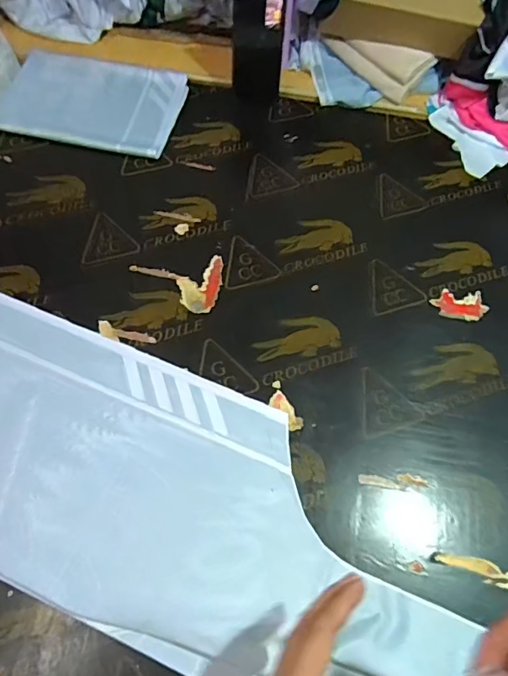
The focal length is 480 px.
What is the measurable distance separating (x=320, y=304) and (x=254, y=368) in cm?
13.0

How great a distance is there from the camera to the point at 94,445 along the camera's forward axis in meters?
0.55

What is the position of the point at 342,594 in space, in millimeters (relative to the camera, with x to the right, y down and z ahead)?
(65, 187, 355)

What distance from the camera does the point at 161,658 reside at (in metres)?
0.45

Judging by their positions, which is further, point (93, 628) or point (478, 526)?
point (478, 526)

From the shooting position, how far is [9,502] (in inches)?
20.14

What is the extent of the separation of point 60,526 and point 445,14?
86.8 centimetres

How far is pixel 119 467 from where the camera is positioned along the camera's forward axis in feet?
1.75

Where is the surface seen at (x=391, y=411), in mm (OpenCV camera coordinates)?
(162, 86, 570)

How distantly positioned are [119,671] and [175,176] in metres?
0.61

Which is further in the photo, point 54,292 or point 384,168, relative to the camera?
point 384,168

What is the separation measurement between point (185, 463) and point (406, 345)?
307mm

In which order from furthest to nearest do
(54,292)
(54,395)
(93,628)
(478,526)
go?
(54,292) → (54,395) → (478,526) → (93,628)

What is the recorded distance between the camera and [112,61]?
2.725 feet

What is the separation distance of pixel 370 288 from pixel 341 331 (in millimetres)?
79

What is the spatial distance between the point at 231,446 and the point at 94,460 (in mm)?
152

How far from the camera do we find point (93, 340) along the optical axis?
0.60 metres

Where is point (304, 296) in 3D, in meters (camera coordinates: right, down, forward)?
(0.068, -0.056, 0.647)

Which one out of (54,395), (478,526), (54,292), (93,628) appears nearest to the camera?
(93,628)

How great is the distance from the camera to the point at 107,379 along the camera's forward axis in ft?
1.90

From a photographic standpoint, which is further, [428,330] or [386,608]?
[428,330]

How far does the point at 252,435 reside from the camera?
21.73 inches

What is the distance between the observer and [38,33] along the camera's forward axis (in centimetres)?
85.9
